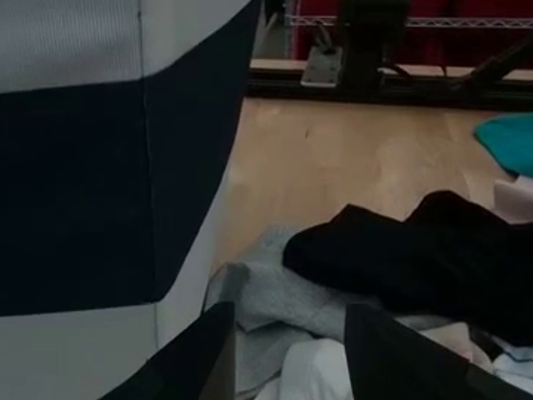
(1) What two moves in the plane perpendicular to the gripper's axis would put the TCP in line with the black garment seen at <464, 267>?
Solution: The in-plane displacement from the gripper axis to the black garment seen at <464, 267> amounts to 0.135 metres to the right and 0.071 metres down.
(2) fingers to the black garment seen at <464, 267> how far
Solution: Around 0.256 metres to the black garment seen at <464, 267>.
